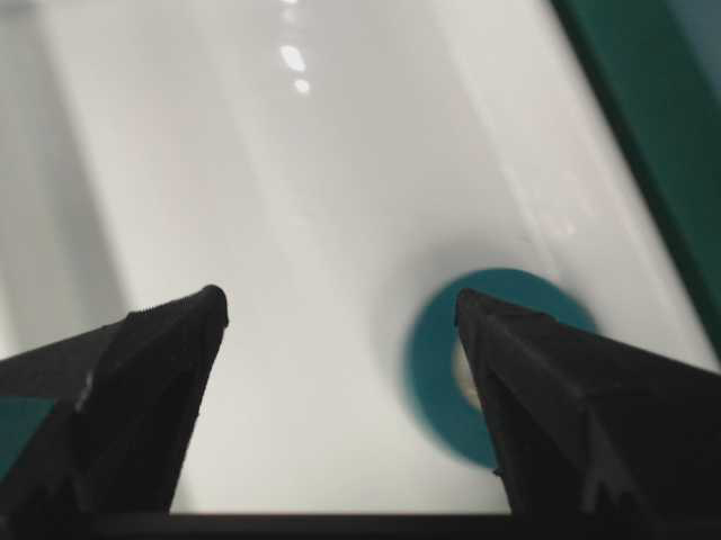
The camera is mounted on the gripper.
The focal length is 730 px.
Question: How far away from the viewer does the teal roll at pixel (439, 360) sit?
Answer: 26.0 cm.

Question: How far away from the viewer does the point at (542, 61) sit?
Answer: 27.4 cm.

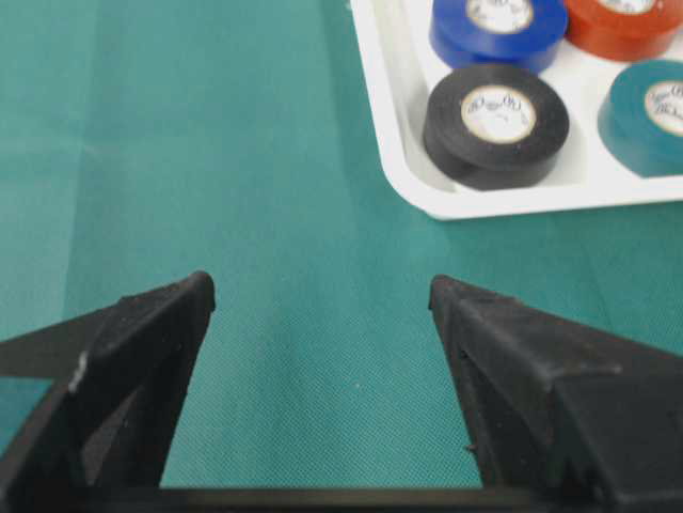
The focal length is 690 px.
Question: How far away from the viewer does the point at (602, 52) sit?
Answer: 38.8 cm.

Question: How far away from the viewer does the black roll at pixel (495, 123) sit?
Answer: 34.6 cm.

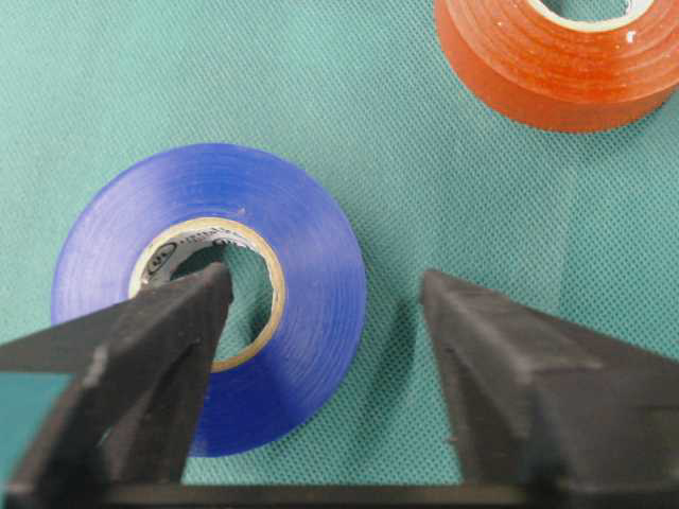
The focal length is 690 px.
Question: How far away from the viewer does the point at (257, 199) sit?
Answer: 16.3 cm.

Question: How far away from the viewer does the orange-red roll at pixel (552, 64) sit?
Answer: 16.5 cm.

